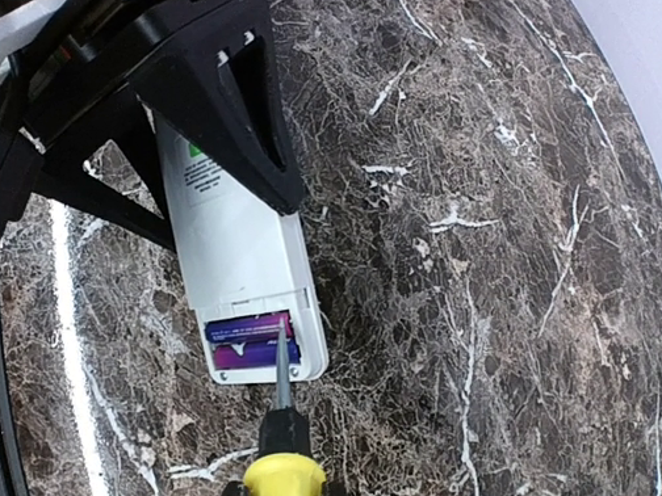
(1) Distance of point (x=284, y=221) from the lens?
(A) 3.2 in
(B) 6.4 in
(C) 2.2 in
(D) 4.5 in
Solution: (B)
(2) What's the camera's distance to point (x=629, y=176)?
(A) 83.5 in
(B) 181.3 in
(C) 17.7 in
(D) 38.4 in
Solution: (C)
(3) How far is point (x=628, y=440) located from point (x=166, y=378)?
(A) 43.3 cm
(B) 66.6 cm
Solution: (A)
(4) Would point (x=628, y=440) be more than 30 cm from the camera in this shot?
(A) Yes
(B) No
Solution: (A)
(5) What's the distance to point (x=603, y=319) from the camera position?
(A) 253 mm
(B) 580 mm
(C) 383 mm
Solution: (C)
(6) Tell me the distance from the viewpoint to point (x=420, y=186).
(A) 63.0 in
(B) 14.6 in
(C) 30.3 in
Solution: (B)
